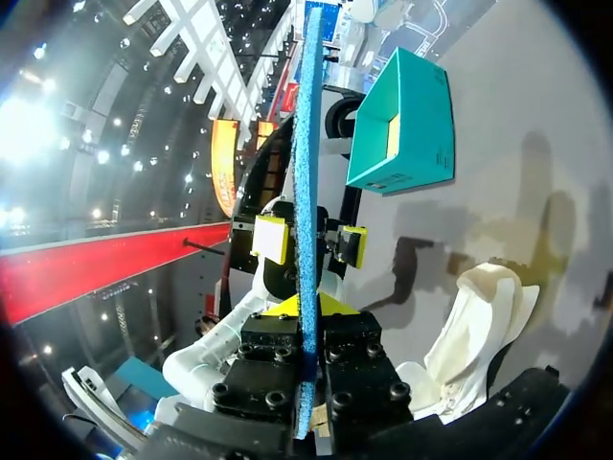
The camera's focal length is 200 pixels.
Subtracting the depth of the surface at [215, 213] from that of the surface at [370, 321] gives -6791 millimeters.
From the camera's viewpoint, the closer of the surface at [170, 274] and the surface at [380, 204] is the surface at [380, 204].
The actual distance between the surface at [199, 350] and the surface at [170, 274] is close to 7436 millimeters.
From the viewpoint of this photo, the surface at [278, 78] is 6362 millimeters away.
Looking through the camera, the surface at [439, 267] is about 330 millimeters away.
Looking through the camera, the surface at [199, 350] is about 374 millimeters away.
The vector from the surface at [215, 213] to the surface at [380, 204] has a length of 7217 millimeters.
